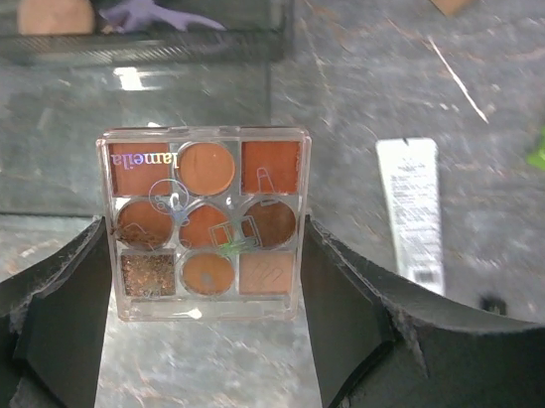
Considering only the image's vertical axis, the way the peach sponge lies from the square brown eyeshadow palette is up.
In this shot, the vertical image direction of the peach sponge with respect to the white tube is up.
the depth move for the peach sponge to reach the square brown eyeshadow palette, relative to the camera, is closer
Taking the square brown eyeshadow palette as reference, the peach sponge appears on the left side in the photo.
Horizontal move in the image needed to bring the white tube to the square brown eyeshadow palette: left.
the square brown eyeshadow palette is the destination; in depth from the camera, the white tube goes closer
